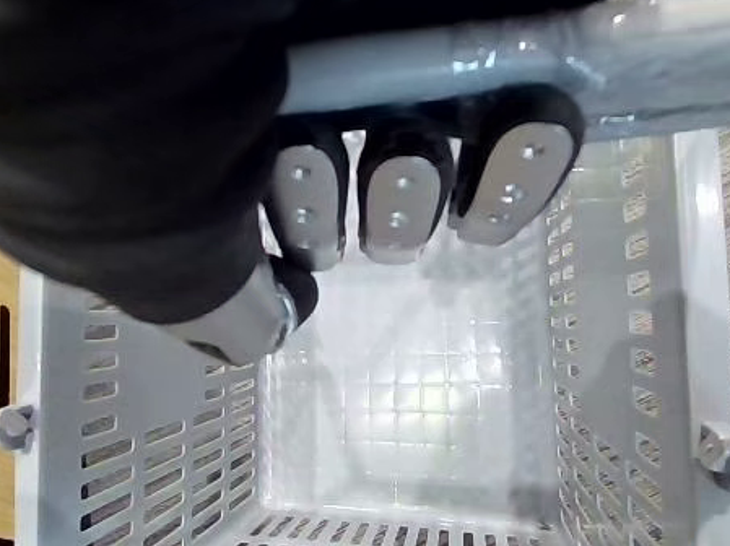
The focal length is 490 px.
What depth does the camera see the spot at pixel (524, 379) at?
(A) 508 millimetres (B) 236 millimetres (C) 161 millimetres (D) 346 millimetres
(D) 346 millimetres
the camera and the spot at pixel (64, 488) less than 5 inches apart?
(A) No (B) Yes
(A) No
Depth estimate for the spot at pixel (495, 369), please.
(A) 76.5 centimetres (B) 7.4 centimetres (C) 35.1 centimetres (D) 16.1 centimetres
(C) 35.1 centimetres
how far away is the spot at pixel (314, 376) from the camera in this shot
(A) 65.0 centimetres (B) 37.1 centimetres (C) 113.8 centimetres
(B) 37.1 centimetres
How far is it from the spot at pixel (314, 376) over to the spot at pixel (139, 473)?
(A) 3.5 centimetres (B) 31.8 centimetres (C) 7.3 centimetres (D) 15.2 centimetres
(D) 15.2 centimetres
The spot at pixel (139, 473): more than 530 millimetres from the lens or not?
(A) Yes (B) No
(B) No
